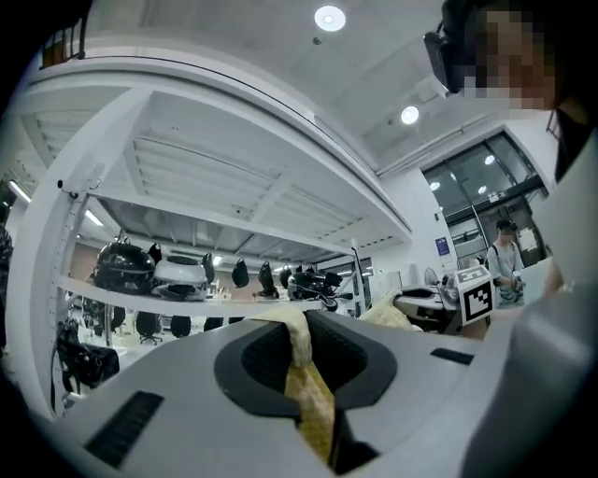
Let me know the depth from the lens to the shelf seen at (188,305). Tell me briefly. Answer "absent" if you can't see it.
About 1.5 ft from the camera.
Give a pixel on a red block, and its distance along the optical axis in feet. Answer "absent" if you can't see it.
absent
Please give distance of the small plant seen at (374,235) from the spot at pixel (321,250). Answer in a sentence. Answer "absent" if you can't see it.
absent
